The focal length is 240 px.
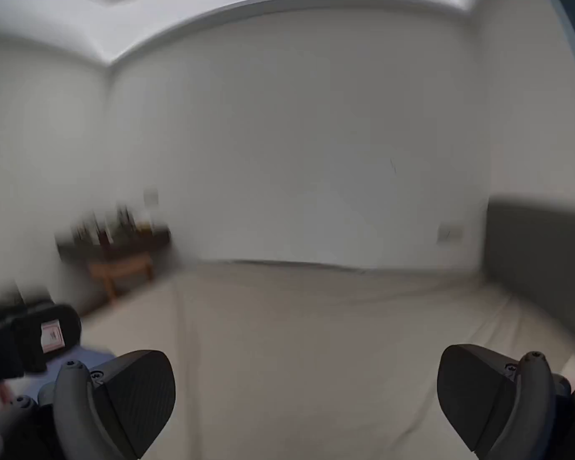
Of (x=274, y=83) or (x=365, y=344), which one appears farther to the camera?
(x=274, y=83)

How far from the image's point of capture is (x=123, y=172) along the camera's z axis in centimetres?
179.2

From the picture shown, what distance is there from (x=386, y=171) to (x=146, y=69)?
6.930ft

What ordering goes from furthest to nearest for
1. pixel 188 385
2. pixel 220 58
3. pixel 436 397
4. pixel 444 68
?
pixel 220 58
pixel 444 68
pixel 188 385
pixel 436 397

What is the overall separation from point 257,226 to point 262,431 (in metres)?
1.275

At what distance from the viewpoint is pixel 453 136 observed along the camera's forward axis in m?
1.141

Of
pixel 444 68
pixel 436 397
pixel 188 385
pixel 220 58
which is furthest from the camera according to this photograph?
pixel 220 58

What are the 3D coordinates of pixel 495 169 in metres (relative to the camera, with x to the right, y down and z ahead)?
(1.251, -0.387, 1.039)

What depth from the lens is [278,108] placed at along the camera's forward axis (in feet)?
4.505

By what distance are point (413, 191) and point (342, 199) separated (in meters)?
0.441

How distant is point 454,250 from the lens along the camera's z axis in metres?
1.267

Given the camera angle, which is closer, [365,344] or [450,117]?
[365,344]

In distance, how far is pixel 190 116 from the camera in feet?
5.009

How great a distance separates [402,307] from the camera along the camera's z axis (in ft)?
2.578

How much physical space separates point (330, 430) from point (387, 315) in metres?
0.479

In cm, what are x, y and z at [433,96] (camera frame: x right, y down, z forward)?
(86.8, -83.0, 111.8)

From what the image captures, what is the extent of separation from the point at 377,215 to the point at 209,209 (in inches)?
44.86

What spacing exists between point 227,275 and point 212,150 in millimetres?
872

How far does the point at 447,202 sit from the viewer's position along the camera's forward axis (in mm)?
1239

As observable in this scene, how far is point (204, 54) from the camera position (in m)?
1.396

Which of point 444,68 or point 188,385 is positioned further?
point 444,68

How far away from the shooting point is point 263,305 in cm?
105.9

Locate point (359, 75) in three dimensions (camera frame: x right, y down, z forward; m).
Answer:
(0.419, -0.947, 1.207)
